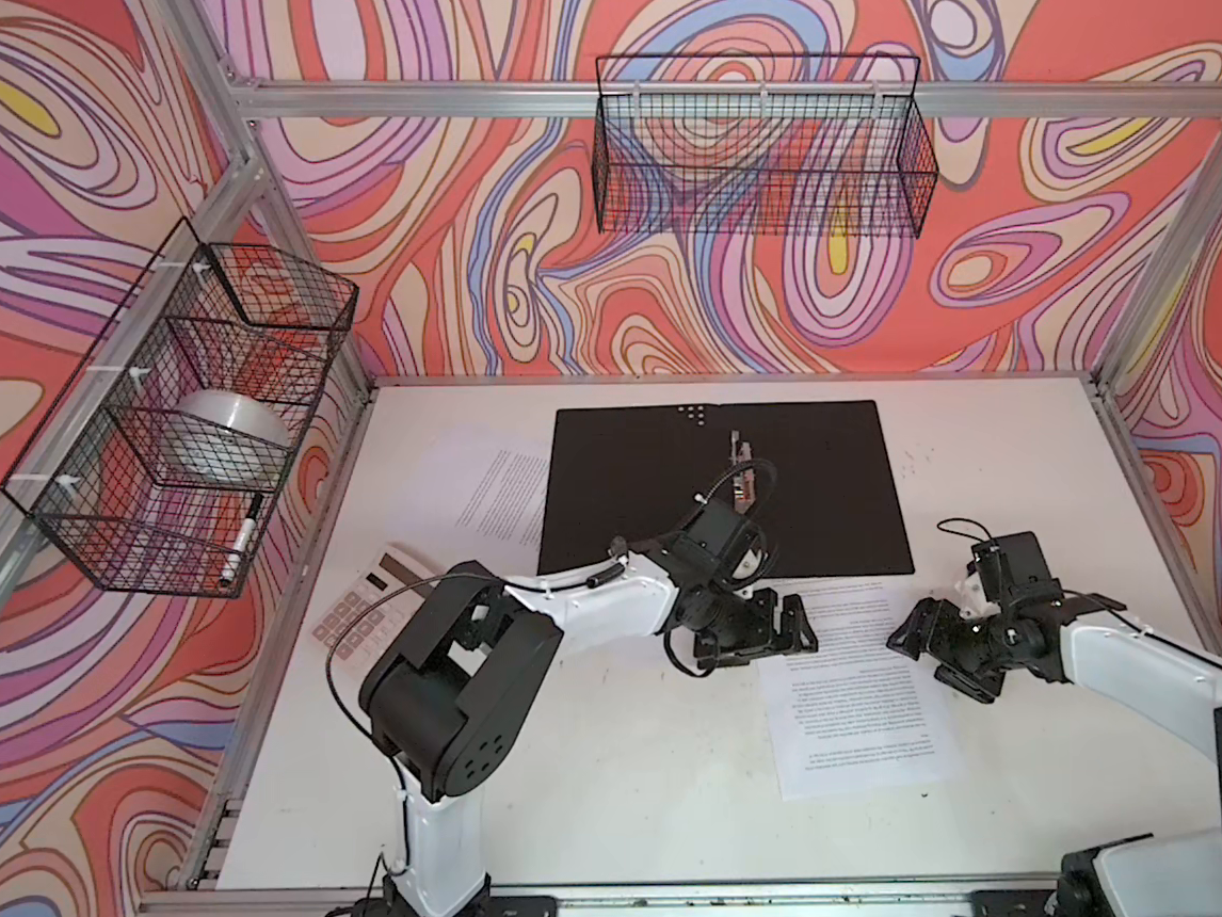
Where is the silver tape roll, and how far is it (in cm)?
(223, 432), 70.4 cm
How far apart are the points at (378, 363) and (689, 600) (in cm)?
78.4
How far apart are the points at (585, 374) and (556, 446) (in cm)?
17.4
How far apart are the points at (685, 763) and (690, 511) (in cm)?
34.1
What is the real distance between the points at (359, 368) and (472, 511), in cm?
34.2
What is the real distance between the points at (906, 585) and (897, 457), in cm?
21.7
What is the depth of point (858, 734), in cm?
88.3
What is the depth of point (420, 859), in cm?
58.3
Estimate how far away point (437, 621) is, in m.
0.523
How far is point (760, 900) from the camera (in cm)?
78.2
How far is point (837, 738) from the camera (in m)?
0.881
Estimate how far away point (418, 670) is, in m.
0.511
